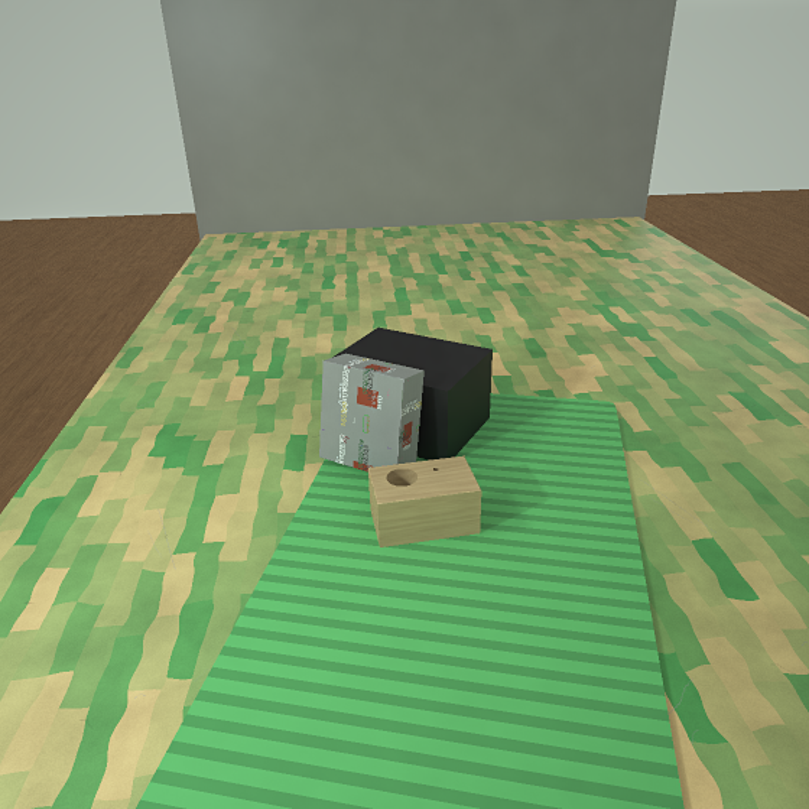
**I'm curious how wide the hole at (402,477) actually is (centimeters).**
2.2

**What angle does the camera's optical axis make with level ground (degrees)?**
28

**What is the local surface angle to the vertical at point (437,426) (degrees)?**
0

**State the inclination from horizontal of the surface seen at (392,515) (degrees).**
90

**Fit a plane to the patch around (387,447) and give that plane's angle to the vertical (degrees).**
11

